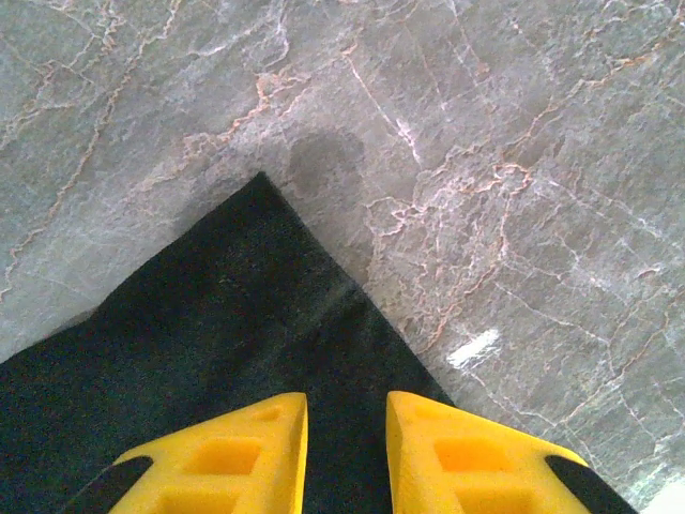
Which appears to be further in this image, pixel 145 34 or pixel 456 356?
pixel 456 356

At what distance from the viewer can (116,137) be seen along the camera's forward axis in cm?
10.2

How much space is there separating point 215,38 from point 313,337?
0.261ft

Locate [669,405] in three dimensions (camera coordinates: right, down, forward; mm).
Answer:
(103, 49, 133)

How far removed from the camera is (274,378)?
116 mm

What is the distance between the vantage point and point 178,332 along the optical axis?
0.111 meters

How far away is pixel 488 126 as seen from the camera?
111 mm

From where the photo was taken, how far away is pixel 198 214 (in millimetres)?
107

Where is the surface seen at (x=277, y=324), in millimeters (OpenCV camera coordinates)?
(-19, 19, 113)

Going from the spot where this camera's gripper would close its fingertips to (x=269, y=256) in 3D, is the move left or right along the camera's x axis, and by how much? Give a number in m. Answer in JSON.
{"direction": "left", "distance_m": 0.021}

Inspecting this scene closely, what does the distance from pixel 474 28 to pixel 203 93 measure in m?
0.070

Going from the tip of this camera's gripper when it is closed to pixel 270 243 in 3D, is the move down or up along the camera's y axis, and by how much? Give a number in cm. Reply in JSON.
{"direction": "up", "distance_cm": 3.8}

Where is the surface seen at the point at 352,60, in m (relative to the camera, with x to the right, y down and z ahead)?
(0.001, -0.048, 0.104)

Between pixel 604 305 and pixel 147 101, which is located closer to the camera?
pixel 147 101

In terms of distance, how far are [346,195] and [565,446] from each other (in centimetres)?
10.6

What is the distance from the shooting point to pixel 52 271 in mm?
106

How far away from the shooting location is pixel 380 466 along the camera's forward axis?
124 millimetres

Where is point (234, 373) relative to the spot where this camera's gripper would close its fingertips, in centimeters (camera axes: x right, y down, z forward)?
(-3.1, -0.2, 2.1)

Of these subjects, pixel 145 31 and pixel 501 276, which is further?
pixel 501 276

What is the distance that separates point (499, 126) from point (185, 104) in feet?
0.265

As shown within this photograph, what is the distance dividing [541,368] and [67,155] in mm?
142

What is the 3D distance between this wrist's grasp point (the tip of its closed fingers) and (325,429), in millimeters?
31

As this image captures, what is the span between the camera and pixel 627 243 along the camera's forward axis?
0.121 m

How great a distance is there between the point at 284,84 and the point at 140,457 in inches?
3.35

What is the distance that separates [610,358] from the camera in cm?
12.8
